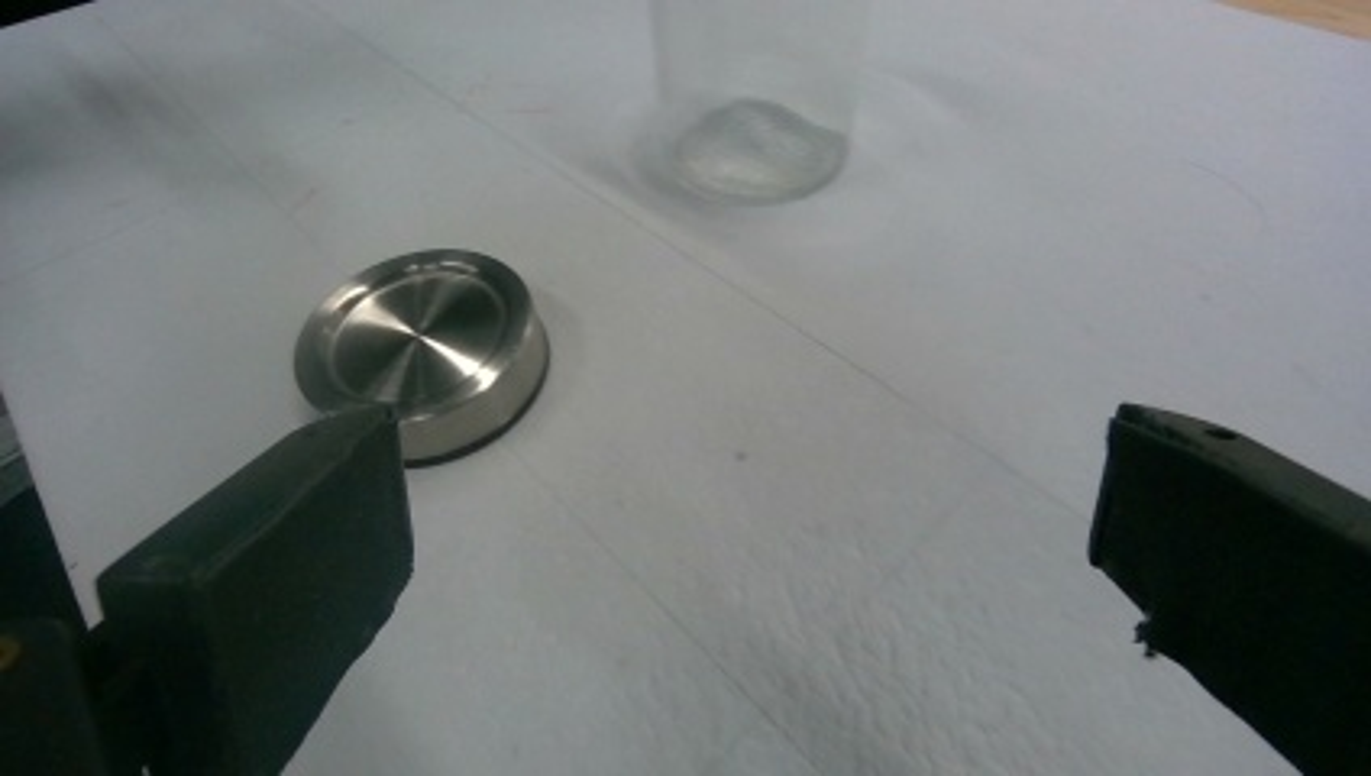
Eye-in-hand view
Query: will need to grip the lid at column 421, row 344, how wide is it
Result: About 0.067m across.
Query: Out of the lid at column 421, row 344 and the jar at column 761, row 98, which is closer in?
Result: The lid is in front.
